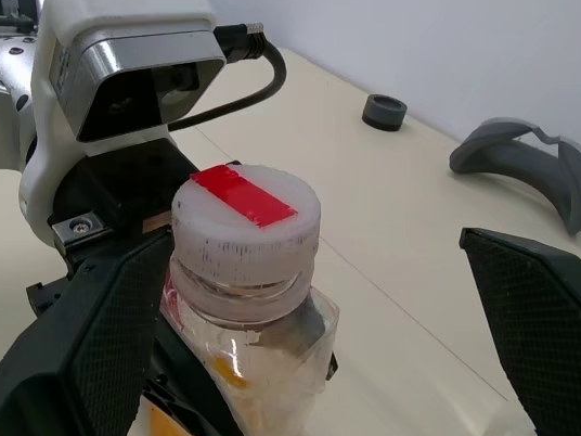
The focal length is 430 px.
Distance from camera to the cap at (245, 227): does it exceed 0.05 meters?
yes
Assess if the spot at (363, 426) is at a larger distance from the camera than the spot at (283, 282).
yes
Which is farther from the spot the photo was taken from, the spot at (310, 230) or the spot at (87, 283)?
spot at (310, 230)
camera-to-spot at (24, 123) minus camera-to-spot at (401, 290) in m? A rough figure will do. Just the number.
-0.19
